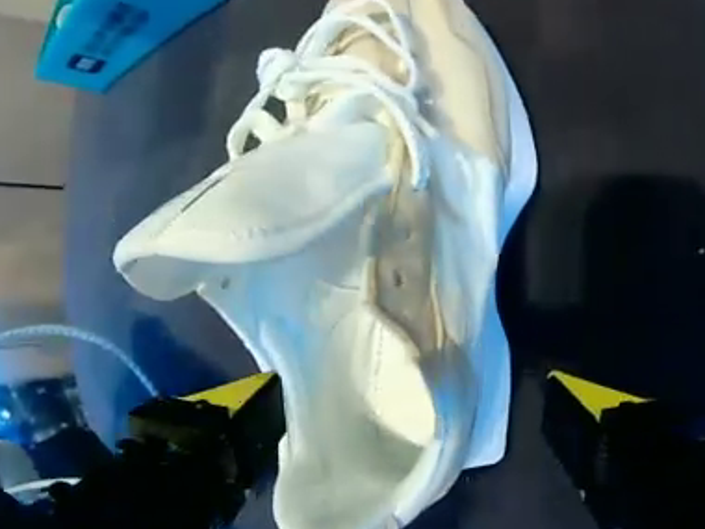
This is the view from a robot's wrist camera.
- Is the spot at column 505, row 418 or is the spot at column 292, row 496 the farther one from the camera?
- the spot at column 505, row 418
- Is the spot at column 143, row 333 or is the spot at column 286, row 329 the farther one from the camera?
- the spot at column 143, row 333
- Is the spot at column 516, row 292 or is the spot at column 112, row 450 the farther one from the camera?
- the spot at column 112, row 450
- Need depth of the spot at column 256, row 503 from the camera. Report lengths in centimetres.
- roughly 33.6 centimetres
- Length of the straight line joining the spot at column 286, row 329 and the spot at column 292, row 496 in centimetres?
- roughly 7.1 centimetres
